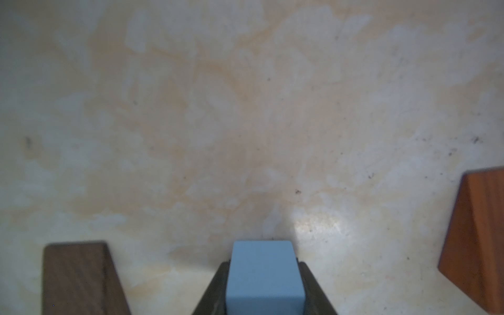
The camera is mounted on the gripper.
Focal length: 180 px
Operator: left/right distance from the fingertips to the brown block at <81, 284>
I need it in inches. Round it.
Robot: 3 to the left
